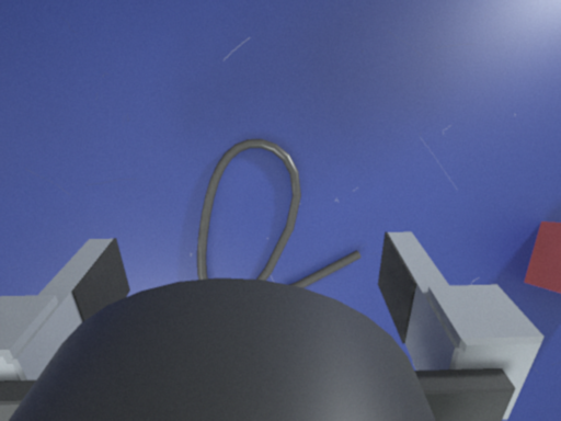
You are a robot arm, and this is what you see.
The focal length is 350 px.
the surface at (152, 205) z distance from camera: 21.4 cm
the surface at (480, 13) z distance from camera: 23.8 cm
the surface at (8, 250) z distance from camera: 20.4 cm
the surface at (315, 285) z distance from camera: 22.9 cm
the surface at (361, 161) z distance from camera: 23.0 cm
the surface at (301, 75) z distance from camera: 22.4 cm
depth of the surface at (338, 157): 22.8 cm
